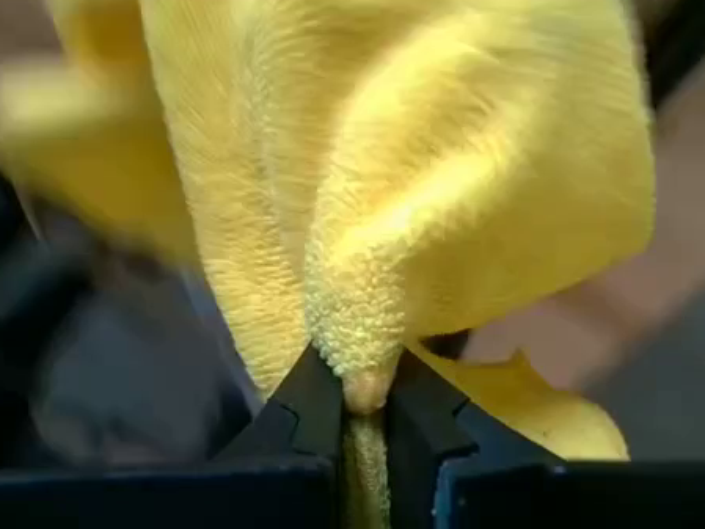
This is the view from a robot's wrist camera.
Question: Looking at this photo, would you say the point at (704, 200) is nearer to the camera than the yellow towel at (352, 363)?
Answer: no

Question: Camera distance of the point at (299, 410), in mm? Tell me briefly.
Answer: The point at (299, 410) appears at a camera distance of 72mm.

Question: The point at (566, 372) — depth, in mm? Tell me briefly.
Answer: Relative to the camera, the point at (566, 372) sits at a depth of 361mm.

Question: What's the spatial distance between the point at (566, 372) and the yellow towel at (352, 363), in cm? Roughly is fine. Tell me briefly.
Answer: Between the point at (566, 372) and the yellow towel at (352, 363), the distance is 32cm.

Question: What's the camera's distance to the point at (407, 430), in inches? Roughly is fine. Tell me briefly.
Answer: In camera coordinates, the point at (407, 430) has a depth of 3in.

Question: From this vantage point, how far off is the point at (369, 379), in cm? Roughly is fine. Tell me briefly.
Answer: The distance between the lens and the point at (369, 379) is 8cm.

